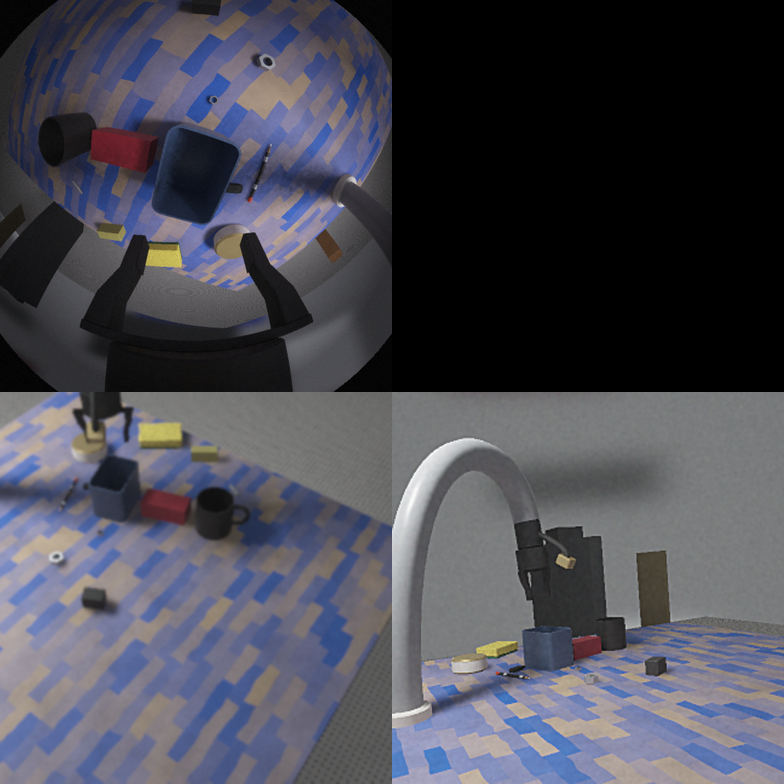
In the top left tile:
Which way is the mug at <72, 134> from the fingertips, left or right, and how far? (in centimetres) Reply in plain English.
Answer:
Just about 17.8 centimetres to the left.
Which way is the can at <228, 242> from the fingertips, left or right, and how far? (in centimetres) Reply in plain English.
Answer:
Just about 7.1 centimetres to the right.
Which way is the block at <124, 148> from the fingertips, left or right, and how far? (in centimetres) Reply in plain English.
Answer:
Just about 9.9 centimetres to the left.
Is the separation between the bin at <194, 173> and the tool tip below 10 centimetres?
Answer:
no
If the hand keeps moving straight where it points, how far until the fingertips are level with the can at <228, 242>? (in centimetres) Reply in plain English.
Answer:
Roughly 11.9 centimetres ahead of the tips.
